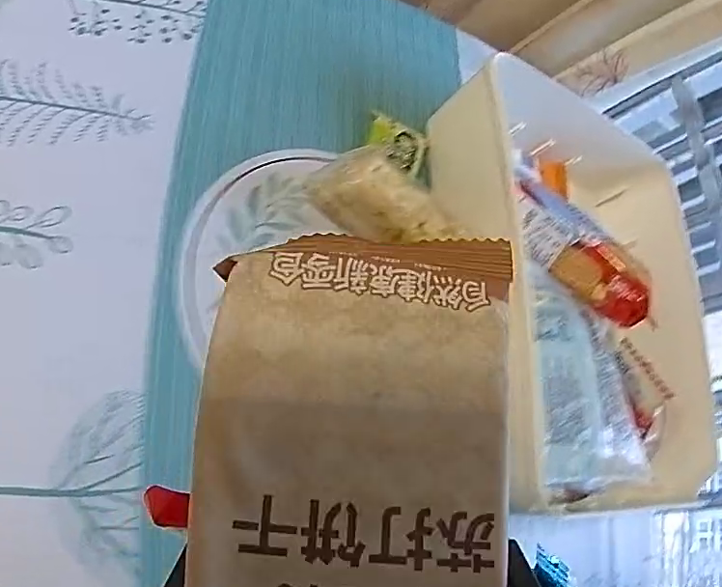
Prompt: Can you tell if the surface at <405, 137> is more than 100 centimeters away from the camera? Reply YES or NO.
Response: NO

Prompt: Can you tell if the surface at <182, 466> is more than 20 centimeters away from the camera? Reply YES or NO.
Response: YES

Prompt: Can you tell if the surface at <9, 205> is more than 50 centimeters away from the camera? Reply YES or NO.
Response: NO

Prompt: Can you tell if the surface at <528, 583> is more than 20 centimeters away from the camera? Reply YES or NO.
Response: NO

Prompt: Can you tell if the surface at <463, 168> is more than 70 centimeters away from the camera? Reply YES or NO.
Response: NO

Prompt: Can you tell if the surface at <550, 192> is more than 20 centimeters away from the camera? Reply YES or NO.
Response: YES

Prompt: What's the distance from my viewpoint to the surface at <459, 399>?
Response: about 10.6 centimeters

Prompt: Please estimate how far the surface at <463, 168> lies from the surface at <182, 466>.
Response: about 26.1 centimeters

